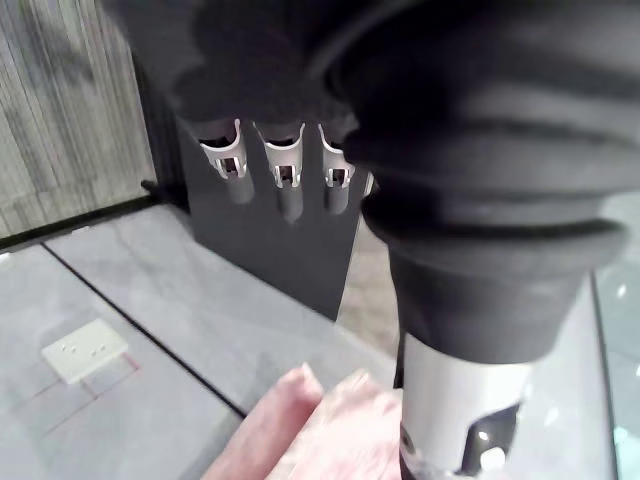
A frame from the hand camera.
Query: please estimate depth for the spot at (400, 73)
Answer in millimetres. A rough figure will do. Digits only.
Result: 53
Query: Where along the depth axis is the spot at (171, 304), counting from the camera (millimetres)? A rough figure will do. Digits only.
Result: 601
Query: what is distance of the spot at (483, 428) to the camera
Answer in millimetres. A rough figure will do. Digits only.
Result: 82
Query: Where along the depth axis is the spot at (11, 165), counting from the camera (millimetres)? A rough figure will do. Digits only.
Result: 577
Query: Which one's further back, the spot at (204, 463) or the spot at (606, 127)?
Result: spot at (204, 463)
